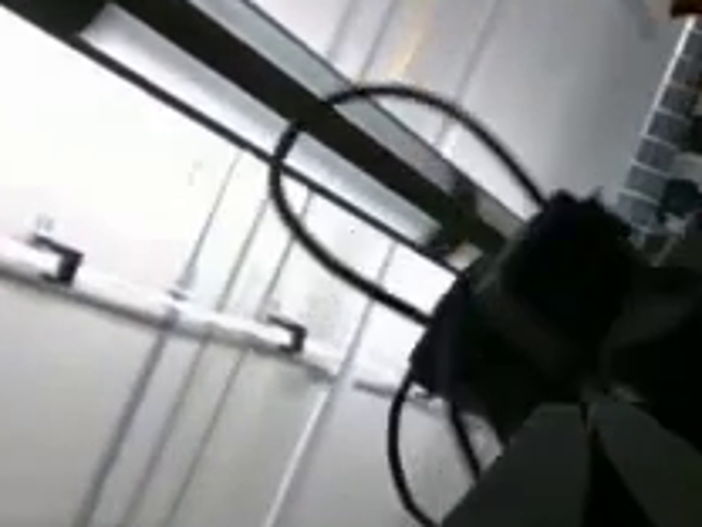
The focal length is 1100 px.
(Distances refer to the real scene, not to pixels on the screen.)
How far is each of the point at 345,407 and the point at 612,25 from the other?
173.2 centimetres

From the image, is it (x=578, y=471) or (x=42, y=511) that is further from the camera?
(x=42, y=511)

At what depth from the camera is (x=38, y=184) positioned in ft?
8.154

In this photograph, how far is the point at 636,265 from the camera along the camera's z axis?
39.9 cm

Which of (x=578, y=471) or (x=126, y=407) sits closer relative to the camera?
(x=578, y=471)

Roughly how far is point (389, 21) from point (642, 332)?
9.365 ft

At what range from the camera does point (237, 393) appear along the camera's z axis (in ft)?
10.464

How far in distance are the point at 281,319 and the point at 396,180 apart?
3.717 ft

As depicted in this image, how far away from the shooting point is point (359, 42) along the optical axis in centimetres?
305.4

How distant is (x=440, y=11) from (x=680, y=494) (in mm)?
3285

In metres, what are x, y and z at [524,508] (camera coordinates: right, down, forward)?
(0.013, 0.018, 0.079)

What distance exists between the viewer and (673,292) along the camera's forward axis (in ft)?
1.204

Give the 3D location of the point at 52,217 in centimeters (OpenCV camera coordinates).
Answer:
(-65.7, -10.2, 253.5)

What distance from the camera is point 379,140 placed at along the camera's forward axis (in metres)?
2.104

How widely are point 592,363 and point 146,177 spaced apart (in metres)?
2.391

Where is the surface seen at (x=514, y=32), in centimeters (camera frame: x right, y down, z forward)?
(54.6, -75.9, 354.9)

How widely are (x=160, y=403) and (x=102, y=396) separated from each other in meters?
0.199

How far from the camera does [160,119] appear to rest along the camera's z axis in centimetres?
268.0

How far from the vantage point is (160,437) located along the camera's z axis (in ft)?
9.855

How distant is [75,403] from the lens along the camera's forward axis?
2751 mm
